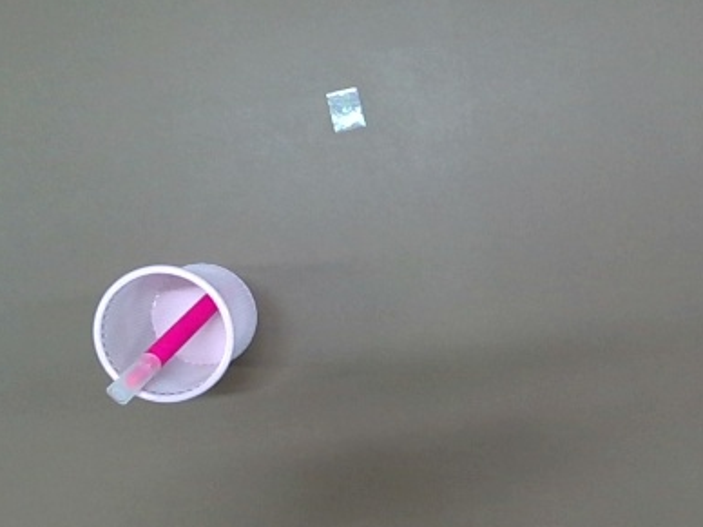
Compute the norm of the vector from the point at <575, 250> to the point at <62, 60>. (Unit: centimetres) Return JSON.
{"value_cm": 41.1}

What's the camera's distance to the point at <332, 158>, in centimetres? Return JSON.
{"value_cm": 54.6}

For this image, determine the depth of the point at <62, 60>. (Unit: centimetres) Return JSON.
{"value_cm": 55.3}

